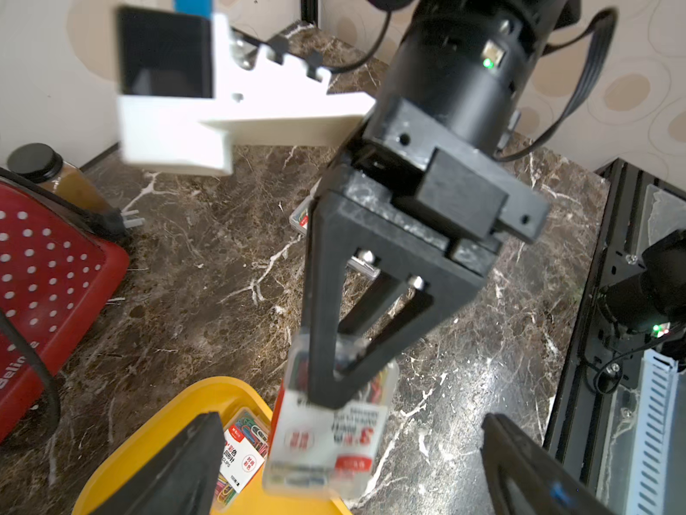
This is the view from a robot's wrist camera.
Query: Which way, and how far, should the hand shift sideways to be centered on the held case at (x=325, y=444)?
Result: left: 0.011 meters
Query: Vertically, in the gripper's view, how far is the held case at (x=325, y=444) from the jaws' center line?
Result: down: 0.041 meters
Query: how far in front of the tool tip is the held case at (x=325, y=444), along the approach
Result: 0.021 meters
